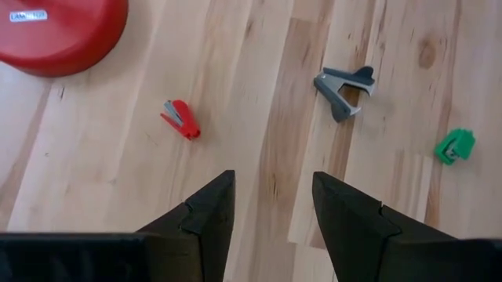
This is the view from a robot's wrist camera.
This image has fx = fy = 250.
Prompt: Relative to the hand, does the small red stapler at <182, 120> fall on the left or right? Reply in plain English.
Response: The side of the gripper that the small red stapler at <182, 120> is on is the left.

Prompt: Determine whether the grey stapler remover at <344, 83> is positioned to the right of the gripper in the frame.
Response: Yes

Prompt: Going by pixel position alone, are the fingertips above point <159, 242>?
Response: Yes.

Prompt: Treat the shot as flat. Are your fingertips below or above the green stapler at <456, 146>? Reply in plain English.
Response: The fingertips appear below the green stapler at <456, 146> in the shot.

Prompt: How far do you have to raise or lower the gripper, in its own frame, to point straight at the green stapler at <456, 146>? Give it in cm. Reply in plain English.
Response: The up/down move of the end effector in its own frame that lines it up with the green stapler at <456, 146> is 3.0 centimeters down.

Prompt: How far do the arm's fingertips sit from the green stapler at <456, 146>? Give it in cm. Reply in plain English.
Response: Distance from the claw tips to the green stapler at <456, 146> is estimated at 22.8 centimeters.

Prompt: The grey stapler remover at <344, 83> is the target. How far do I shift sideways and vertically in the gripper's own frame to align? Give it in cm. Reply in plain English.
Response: The in-plane displacement from the gripper axis to the grey stapler remover at <344, 83> amounts to 8.0 centimeters right and 2.6 centimeters up.

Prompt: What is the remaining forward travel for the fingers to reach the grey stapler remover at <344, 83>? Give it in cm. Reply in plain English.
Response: The remaining forward travel before the fingers are even with the grey stapler remover at <344, 83> is 15.8 centimeters.

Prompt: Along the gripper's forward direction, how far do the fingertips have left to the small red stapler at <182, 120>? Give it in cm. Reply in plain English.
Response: In the pointing direction, the distance still to close between the jaws and the small red stapler at <182, 120> is 13.9 centimeters.

